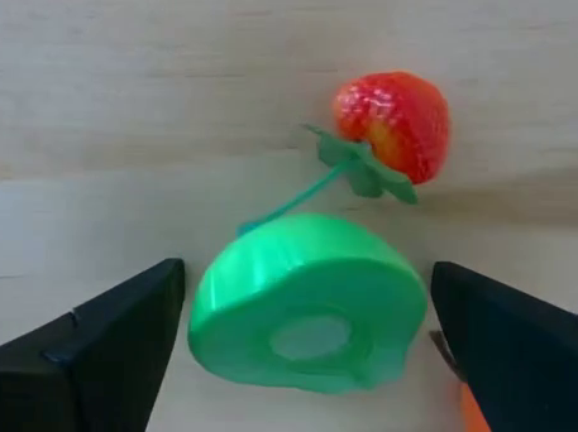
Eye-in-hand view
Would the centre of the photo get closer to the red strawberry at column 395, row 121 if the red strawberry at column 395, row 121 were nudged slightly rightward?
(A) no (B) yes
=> A
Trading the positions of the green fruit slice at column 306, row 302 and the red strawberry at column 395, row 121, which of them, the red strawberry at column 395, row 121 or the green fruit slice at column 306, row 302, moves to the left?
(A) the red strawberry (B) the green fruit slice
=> A
